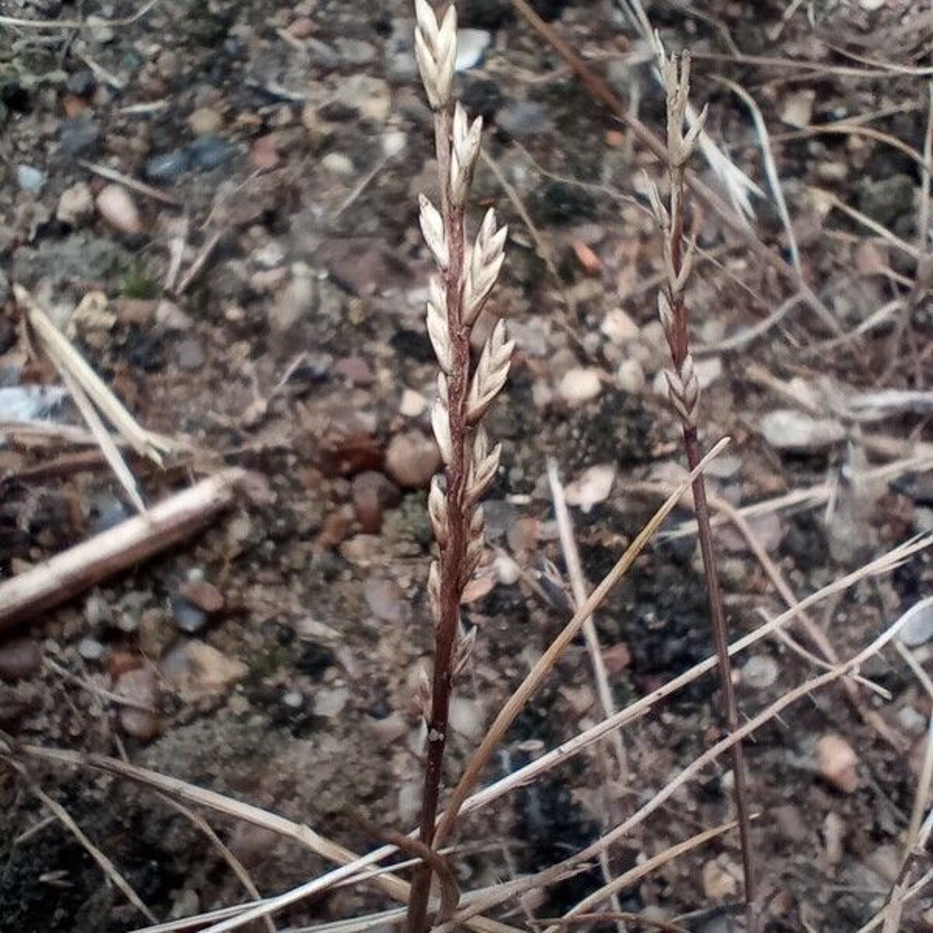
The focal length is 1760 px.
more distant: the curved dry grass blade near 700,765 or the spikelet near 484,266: the curved dry grass blade
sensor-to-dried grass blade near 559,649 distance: 9.3 cm
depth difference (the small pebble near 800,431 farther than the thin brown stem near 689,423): 3.2 cm
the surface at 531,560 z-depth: 12.6 cm
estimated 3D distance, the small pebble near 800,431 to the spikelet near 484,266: 5.8 cm
